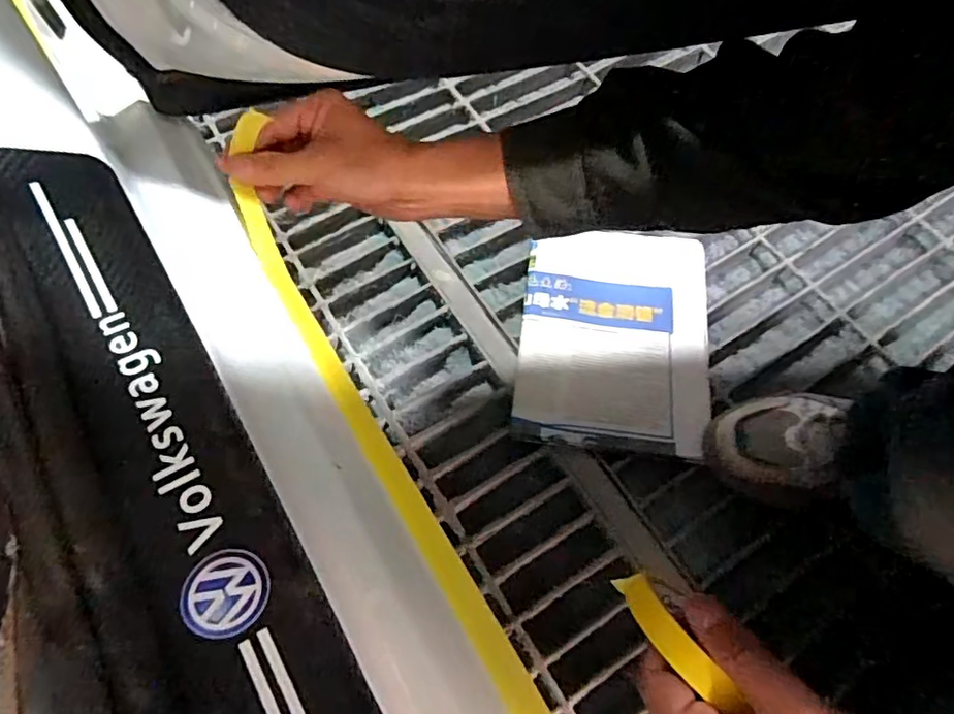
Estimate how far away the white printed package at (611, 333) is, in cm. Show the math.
Opposite edges: (615, 232), (615, 447)
Actual size ≈ 24.1 cm
Size in the image = 447 - 232 = 215 px
Focal length ≈ 600 px
Distance from the camera = focal length * actual size / size in the image = 600 * 24.1 / 215 = 67.3 cm
